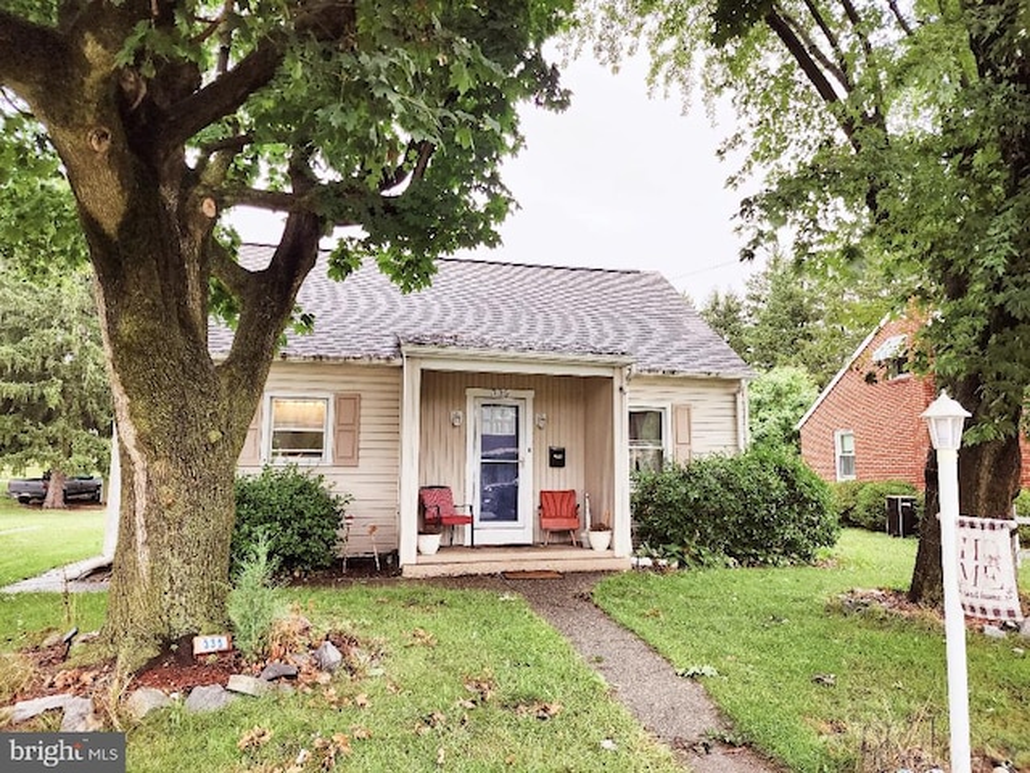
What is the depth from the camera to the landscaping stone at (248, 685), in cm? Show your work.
Edges: (227, 681), (269, 689)
Physical span across the line of sight: about 28.7 cm
Span in the image = sqrt((269 - 227)^2 + (689 - 681)^2) = 43 px
Focal length: about 620 px
Depth = focal length * physical span / span in the image = 620 * 28.7 / 43 = 413.8 cm
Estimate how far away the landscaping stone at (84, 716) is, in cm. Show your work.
Edges: (60, 725), (102, 725)
Physical span across the line of sight: about 24.8 cm
Span in the image = 102 - 60 = 42 px
Depth = focal length * physical span / span in the image = 620 * 24.8 / 42 = 366.1 cm
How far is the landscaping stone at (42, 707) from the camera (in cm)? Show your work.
Edges: (11, 711), (71, 699)
Physical span across the line of sight: about 36.4 cm
Span in the image = sqrt((71 - 11)^2 + (711 - 699)^2) = 61 px
Depth = focal length * physical span / span in the image = 620 * 36.4 / 61 = 370.0 cm
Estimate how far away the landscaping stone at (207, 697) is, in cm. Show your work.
Edges: (184, 701), (235, 696)
Physical span across the line of sight: about 32.6 cm
Span in the image = sqrt((235 - 184)^2 + (701 - 696)^2) = 51 px
Depth = focal length * physical span / span in the image = 620 * 32.6 / 51 = 396.3 cm
